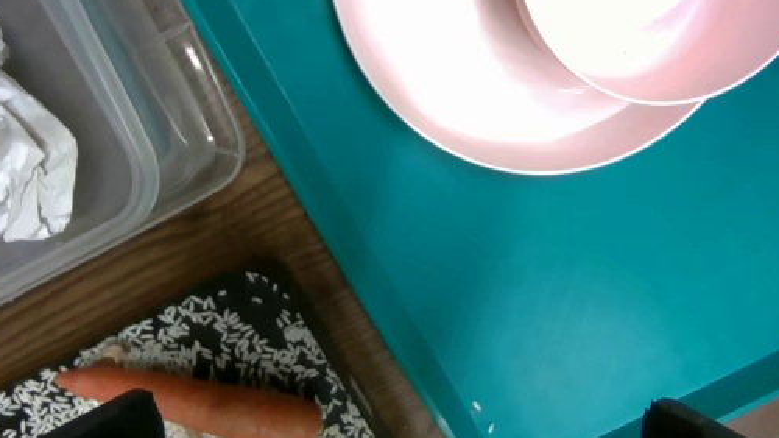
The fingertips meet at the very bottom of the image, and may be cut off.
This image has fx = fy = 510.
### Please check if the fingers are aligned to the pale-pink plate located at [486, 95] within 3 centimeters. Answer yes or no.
No

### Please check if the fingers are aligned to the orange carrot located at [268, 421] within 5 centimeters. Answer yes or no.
No

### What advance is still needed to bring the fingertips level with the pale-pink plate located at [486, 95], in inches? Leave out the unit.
6.5

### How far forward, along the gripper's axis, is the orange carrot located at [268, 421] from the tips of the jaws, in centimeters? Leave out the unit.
11.0

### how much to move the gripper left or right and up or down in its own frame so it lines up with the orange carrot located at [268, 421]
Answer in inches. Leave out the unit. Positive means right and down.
[-2.6, 4.6]

